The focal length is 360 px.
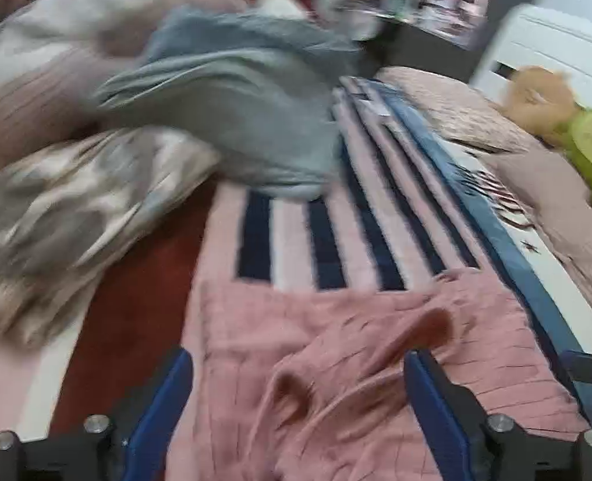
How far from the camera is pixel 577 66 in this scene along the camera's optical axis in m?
0.825

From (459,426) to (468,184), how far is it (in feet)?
2.243

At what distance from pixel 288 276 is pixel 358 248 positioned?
104mm

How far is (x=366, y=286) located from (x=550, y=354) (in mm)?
246

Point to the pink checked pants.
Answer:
(360, 389)

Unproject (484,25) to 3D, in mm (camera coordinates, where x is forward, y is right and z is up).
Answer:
(1218, 830, 968)

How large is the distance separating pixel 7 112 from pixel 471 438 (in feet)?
1.407

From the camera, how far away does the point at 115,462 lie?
0.059m

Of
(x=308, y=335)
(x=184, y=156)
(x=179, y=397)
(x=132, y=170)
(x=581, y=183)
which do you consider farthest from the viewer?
(x=581, y=183)

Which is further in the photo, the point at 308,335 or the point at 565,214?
the point at 565,214

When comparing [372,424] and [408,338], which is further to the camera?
[408,338]

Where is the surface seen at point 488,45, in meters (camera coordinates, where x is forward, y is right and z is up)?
(1.273, 0.867, 0.896)

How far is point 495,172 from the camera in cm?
75.8

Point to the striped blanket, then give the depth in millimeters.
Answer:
(331, 243), 380 millimeters

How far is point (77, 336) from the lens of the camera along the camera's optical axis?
0.681ft

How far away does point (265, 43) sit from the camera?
1.255 ft

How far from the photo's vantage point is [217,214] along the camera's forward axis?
1.194ft

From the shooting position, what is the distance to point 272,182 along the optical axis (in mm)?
422

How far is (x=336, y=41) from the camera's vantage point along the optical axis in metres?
0.415
